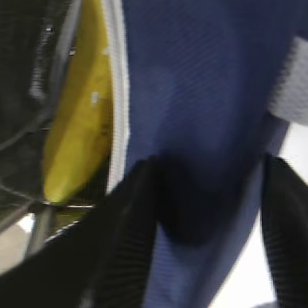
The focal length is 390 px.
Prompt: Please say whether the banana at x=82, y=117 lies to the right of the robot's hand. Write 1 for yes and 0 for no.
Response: 0

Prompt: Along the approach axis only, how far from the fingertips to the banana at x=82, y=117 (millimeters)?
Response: Approximately 126 millimeters

